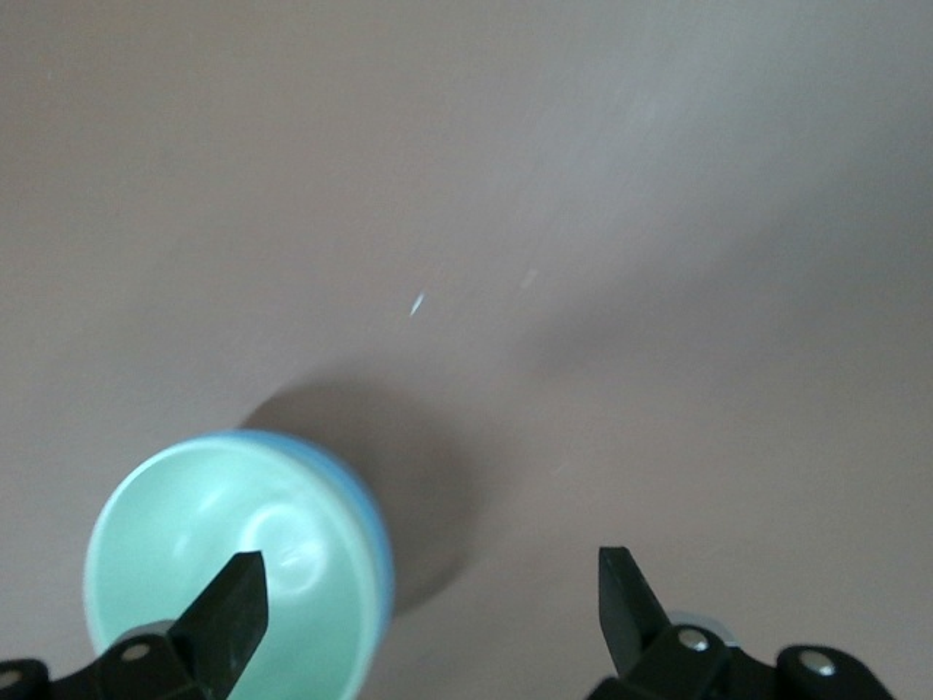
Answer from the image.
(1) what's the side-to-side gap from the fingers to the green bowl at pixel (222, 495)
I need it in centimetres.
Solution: 10.4 cm left
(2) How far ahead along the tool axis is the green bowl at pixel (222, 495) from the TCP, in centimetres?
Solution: 9.8 cm
